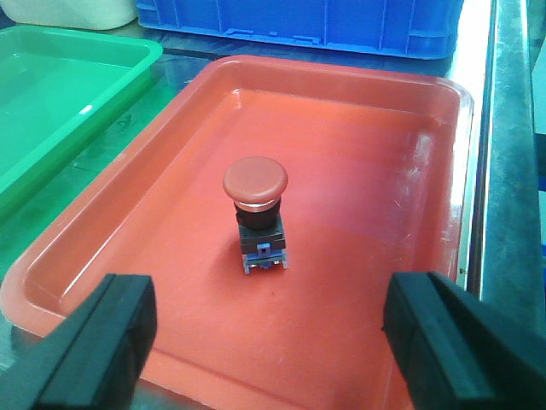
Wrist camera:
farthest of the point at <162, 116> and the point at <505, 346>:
point at <162, 116>
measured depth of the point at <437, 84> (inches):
15.0
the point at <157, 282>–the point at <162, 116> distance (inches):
6.3
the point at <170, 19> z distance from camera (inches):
22.0
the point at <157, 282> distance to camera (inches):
11.4
